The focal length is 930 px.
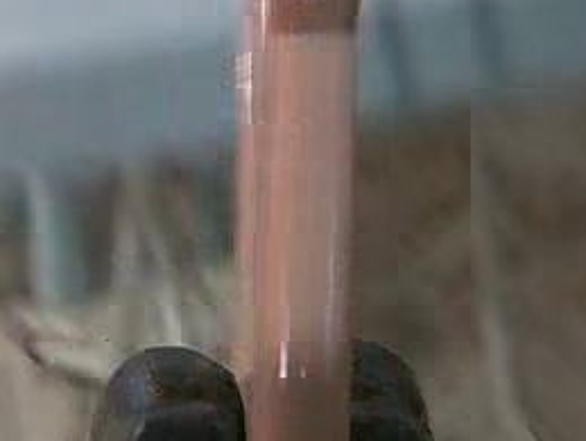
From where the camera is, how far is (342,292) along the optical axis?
6.4 cm

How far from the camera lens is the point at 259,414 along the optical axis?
6.2cm

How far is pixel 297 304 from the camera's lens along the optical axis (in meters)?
0.062

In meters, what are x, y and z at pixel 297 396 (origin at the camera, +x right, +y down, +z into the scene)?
(0.000, 0.012, 0.060)

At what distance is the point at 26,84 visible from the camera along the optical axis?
26.2 centimetres

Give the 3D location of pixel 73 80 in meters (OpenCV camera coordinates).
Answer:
(-0.063, -0.040, 0.267)

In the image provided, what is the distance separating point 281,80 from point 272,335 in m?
0.018

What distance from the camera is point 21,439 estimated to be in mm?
1095

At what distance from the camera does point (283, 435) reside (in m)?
0.060

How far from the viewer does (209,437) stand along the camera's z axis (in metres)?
0.072

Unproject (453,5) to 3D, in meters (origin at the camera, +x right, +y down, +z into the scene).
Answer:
(0.048, -0.064, 0.298)

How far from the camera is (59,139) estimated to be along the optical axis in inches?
10.66

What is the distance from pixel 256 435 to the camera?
0.061m
